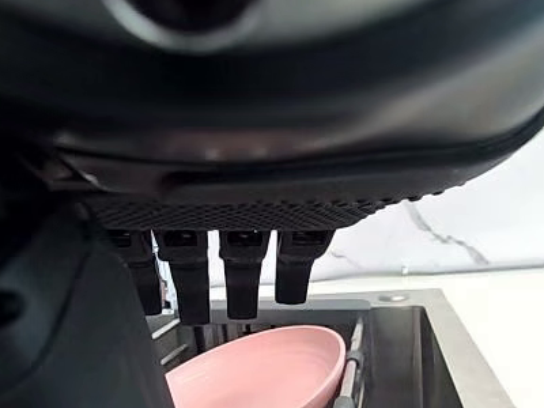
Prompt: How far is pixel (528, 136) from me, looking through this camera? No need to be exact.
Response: 3 inches

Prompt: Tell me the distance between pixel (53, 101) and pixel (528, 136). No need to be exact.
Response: 3 inches

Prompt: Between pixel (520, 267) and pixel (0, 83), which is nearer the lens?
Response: Pixel (0, 83)

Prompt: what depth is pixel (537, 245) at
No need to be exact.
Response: 20 inches

